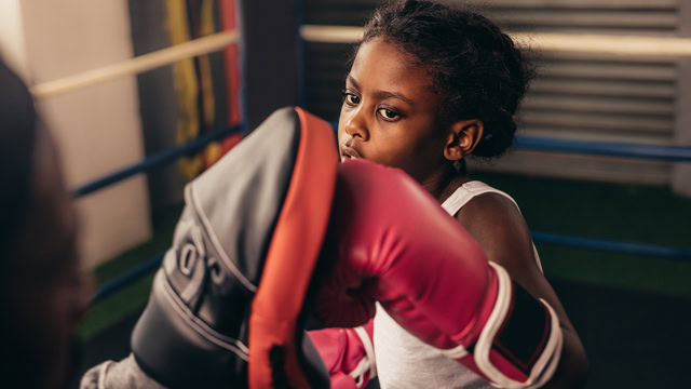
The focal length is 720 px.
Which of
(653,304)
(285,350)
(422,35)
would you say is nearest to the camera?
(285,350)

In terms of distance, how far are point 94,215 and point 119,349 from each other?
780mm

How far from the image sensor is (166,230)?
3002 millimetres

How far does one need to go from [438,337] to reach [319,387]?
0.12 m

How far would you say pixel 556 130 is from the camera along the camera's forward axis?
148 inches

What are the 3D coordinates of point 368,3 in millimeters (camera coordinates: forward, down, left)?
(3926, -1039, -127)

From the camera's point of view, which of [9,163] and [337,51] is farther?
[337,51]

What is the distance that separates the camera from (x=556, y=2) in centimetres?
362

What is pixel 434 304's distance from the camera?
0.63 meters

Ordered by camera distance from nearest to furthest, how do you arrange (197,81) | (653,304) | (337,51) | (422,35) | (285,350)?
(285,350) → (422,35) → (653,304) → (197,81) → (337,51)

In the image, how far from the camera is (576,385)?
0.71 metres

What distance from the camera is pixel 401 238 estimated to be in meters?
0.62

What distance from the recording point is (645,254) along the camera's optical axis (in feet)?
6.18

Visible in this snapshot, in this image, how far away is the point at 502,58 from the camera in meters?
1.09

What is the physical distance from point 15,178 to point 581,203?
10.6 ft

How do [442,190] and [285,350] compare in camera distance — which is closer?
[285,350]

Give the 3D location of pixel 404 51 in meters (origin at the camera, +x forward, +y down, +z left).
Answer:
(1.06, -0.21, -0.09)

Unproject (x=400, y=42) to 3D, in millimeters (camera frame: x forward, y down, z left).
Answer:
(1067, -225, -81)

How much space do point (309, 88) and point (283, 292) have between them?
3.77m

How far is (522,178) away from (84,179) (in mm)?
2228

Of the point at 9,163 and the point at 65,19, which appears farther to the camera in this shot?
the point at 65,19

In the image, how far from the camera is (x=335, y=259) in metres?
0.62

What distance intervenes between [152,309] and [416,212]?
0.81ft
